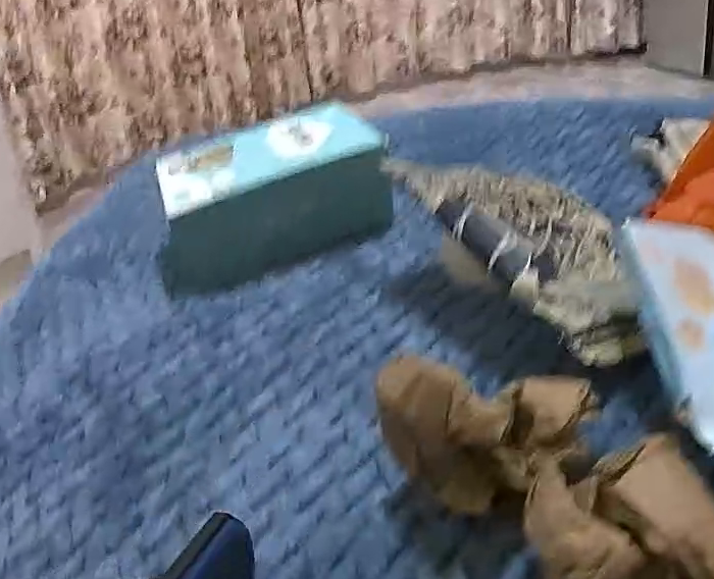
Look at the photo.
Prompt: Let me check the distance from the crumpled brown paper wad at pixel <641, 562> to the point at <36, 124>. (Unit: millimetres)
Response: That's roughly 2310 millimetres.

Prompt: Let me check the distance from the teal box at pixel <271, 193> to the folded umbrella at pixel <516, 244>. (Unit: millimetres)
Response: That's roughly 126 millimetres.

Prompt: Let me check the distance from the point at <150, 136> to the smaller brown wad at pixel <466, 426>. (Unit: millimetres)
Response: That's roughly 2291 millimetres.

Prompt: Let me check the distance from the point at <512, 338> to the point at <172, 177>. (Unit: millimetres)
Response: That's roughly 186 millimetres.

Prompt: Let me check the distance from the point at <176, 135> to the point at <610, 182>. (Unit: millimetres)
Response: That's roughly 2152 millimetres.

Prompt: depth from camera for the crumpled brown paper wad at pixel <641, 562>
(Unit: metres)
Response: Its depth is about 0.103 metres.

